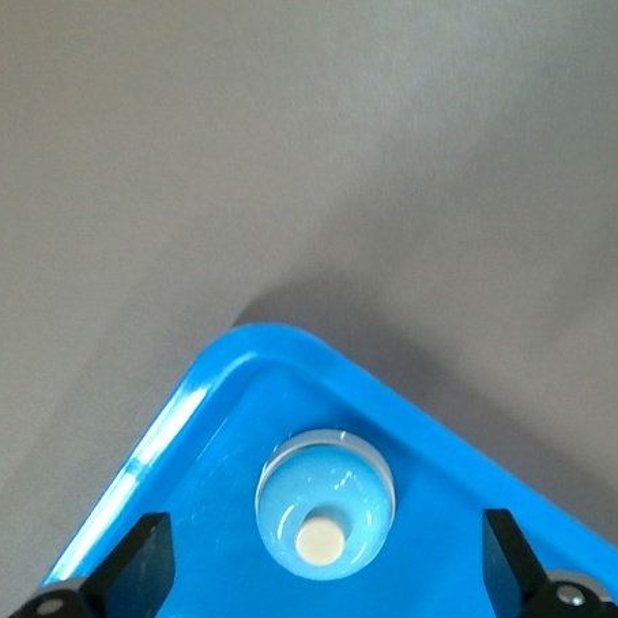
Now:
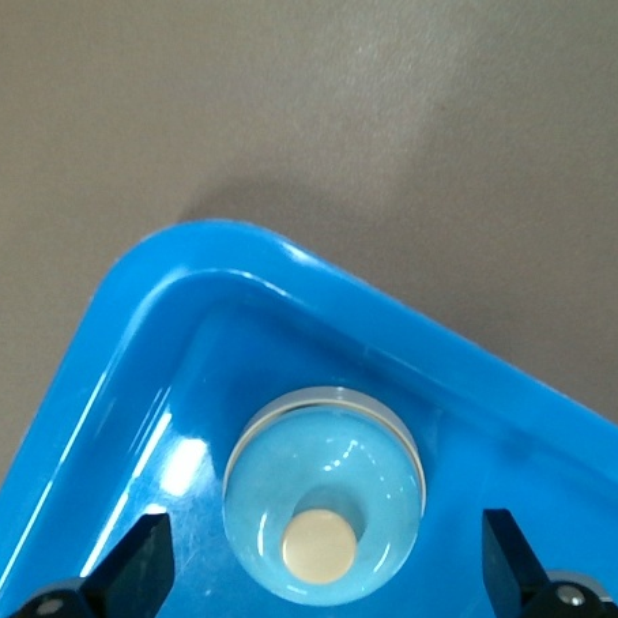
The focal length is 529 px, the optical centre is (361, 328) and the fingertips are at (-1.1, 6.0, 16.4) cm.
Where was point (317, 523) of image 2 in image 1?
[320, 526]
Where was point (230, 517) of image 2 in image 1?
[261, 512]
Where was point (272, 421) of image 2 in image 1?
[296, 452]
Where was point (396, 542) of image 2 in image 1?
[370, 544]
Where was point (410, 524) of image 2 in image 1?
[381, 533]
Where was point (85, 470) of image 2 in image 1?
[165, 472]
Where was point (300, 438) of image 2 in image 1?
[313, 468]
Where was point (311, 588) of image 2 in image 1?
[310, 567]
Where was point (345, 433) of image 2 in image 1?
[344, 467]
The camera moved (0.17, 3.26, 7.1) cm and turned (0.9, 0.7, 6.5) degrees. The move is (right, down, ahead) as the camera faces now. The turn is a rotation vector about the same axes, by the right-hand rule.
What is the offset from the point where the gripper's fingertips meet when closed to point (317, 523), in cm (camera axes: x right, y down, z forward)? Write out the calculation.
In image 1: (320, 526)
Lens distortion: small
Corrected for the turn = (320, 526) rotated by (-0.9, -0.7, -6.5) degrees = (337, 539)
Shift in x = 337 − 317 = 20 px
Pixels from centre = 337 − 361 = -24 px
Depth = (focal length × move right − pixels from centre × move ahead) ÷ shift = (529 × 0.17 − (-24) × 7.1) ÷ 20 = (89.93 − (-170.4)) ÷ 20 = 260.33 ÷ 20 = 13.0 cm
Right of the camera = (x − centre x) × depth ÷ focal length = (317 − 361) × 13.0 ÷ 529 = -1.1 cm
Down from the camera = (y − centre y) × depth ÷ focal length = (523 − 328) × 13.0 ÷ 529 = 4.8 cm
Offset = (right, down, depth) − fingertips = (-1.1, 4.8, 13.0) − (-1.1, 6.0, 16.4) = (0.0, -1.2, -3.4) cm
Is that point where the fingertips would close? maybe
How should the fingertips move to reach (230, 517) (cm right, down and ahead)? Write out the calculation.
In image 1: (261, 512)
Lens distortion: small
Corrected for the turn = (261, 512) rotated by (-0.9, -0.7, -6.5) degrees = (276, 532)
Shift in x = 276 − 230 = 46 px
Pixels from centre = 276 − 361 = -85 px
Depth = (focal length × move right − pixels from centre × move ahead) ÷ shift = (529 × 0.17 − (-85) × 7.1) ÷ 46 = (89.93 − (-603.5)) ÷ 46 = 693.43 ÷ 46 = 15.1 cm
Right of the camera = (x − centre x) × depth ÷ focal length = (230 − 361) × 15.1 ÷ 529 = -3.7 cm
Down from the camera = (y − centre y) × depth ÷ focal length = (517 − 328) × 15.1 ÷ 529 = 5.4 cm
Offset = (right, down, depth) − fingertips = (-3.7, 5.4, 15.1) − (-1.1, 6.0, 16.4) = (-2.6, -0.6, -1.3) cm
Is that point where the fingertips would close? maybe
